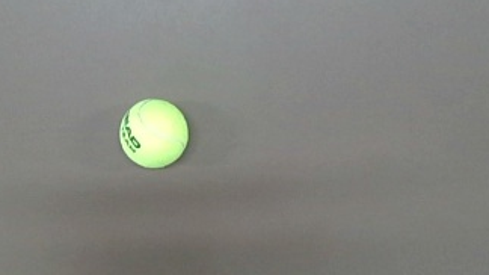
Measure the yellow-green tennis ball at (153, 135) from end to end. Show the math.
Real span ≈ 6.6 cm
Edge pixels: (153, 98), (153, 168)
Apparent span = 168 - 98 = 70 px
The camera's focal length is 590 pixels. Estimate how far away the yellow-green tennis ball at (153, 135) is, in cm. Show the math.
Depth = focal length * real span / apparent span = 590 * 6.6 / 70 = 55.6 cm
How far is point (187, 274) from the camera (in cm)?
61.7
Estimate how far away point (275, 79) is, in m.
0.598
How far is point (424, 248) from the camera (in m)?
0.607
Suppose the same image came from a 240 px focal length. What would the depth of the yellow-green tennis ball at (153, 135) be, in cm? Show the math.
Depth = focal length * real span / apparent span = 240 * 6.6 / 70 = 22.6 cm
